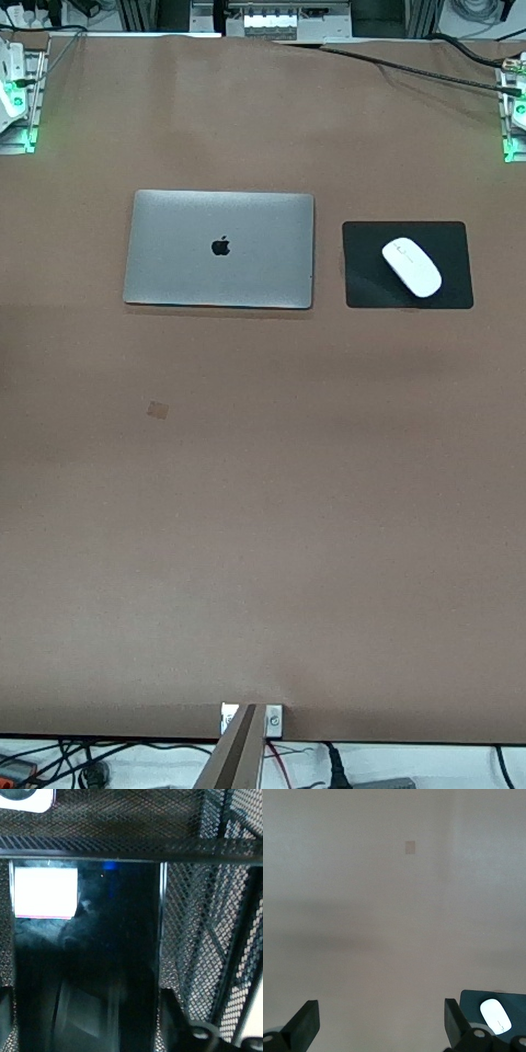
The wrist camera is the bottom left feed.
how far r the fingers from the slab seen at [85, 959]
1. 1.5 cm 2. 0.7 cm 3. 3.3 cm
3
